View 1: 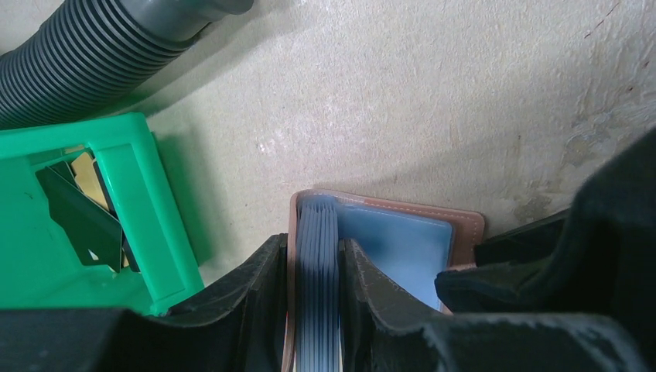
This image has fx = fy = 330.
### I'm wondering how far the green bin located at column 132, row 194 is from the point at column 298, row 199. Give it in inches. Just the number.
3.6

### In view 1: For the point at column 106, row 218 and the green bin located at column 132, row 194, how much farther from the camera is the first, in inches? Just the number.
2.3

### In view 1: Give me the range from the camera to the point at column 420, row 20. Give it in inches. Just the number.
5.6

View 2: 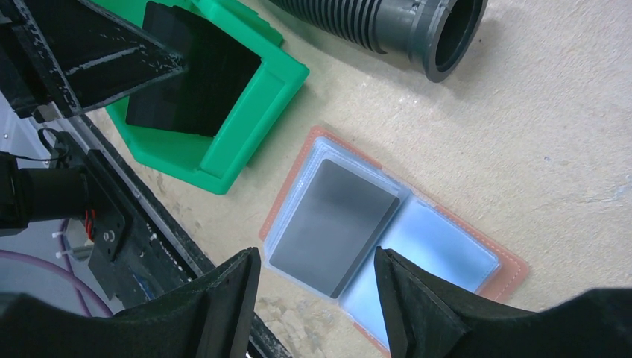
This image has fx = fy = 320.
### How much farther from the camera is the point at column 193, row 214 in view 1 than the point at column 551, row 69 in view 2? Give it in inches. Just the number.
2.3

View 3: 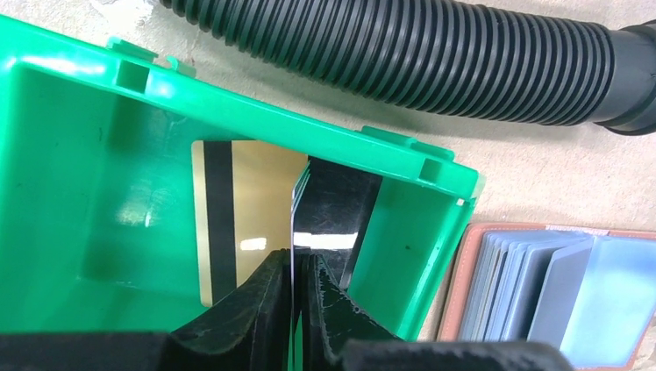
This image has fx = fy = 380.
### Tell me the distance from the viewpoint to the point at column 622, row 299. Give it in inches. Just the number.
9.4

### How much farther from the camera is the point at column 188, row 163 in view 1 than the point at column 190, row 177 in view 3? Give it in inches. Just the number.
1.4

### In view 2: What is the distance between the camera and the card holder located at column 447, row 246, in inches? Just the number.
7.3

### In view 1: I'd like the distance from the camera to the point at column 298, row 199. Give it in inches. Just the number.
7.3

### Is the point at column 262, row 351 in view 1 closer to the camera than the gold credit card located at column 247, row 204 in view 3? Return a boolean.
True

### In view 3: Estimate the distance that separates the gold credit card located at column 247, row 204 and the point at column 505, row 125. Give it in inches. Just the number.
5.7

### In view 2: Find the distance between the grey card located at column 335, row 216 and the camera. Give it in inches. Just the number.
8.2

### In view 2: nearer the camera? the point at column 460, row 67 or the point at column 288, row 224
point at column 460, row 67

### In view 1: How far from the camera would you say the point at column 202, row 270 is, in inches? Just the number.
9.4

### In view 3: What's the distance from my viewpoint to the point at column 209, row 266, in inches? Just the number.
7.5

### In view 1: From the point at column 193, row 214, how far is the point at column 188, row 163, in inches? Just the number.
1.4

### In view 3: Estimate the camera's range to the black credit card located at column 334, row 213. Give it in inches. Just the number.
7.6

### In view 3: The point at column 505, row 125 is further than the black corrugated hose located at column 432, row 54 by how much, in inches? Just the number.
2.5

